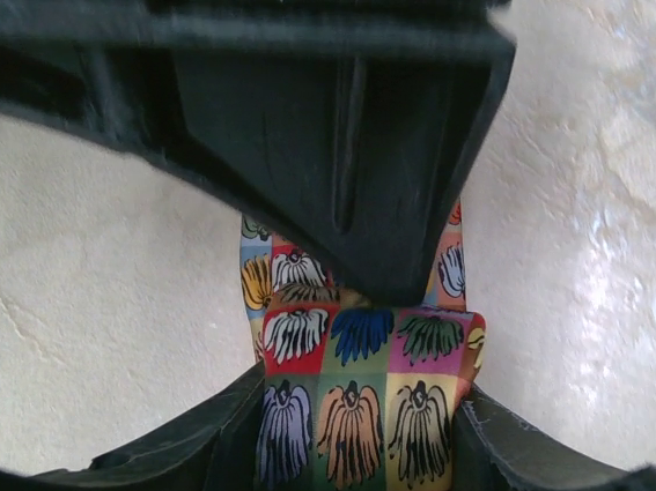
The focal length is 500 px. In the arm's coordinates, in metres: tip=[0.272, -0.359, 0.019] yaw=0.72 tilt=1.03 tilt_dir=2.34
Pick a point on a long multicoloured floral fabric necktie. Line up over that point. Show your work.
Long multicoloured floral fabric necktie: at (371, 366)
Going straight down, the gripper lands at: (362, 361)
Gap right in the picture ≈ 0.006 m
Gap up in the picture ≈ -0.002 m
Picture right, in the arm's axes = (cos(yaw), sin(yaw)) = (cos(0.72), sin(0.72)) = (0.752, 0.659)
Picture up, in the arm's axes = (-sin(yaw), cos(yaw)) = (-0.659, 0.752)
Move = gap right * picture right + gap up * picture up = 0.006 * (0.752, 0.659) + (-0.002) * (-0.659, 0.752) = (0.006, 0.002) m
Goal = tip + move = (0.272, -0.359) + (0.006, 0.002) = (0.278, -0.357) m
Distance to move = sqrt(0.006^2 + 0.002^2) = 0.006 m
Lined up to begin with (within 0.02 m)? 0.006 < 0.02, so yes
